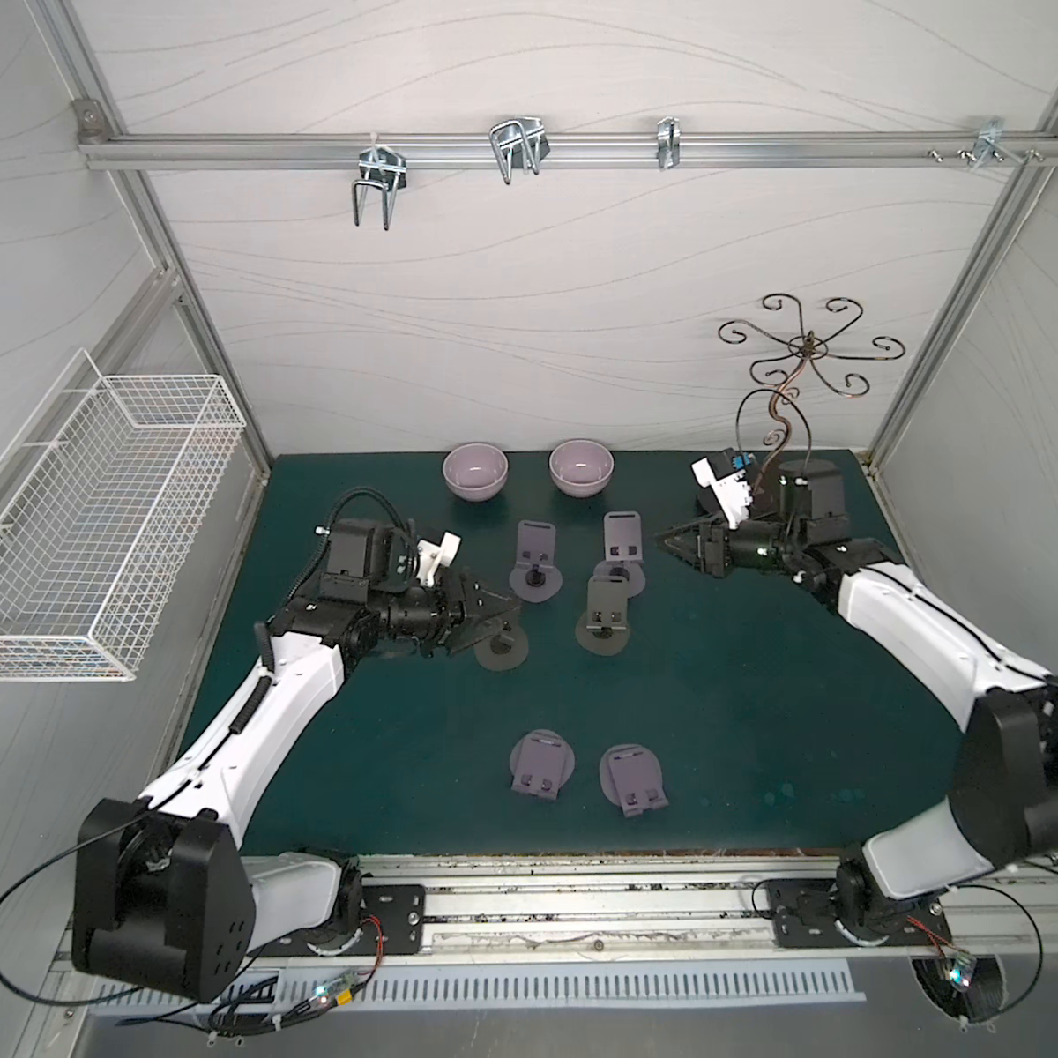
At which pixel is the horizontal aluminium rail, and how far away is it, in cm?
(89, 145), 77.9 cm
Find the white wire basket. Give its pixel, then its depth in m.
(75, 558), 0.697 m
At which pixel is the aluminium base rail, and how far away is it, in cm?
(486, 912), 76.4 cm
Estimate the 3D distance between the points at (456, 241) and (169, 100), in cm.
38.2
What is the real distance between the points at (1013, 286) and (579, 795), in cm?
94.0
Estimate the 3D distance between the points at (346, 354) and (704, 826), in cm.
90.3
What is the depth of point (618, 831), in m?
0.819
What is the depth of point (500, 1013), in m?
0.703
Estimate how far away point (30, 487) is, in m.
0.665
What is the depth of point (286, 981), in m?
0.716
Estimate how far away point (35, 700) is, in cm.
70.4
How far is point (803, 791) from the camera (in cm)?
85.0
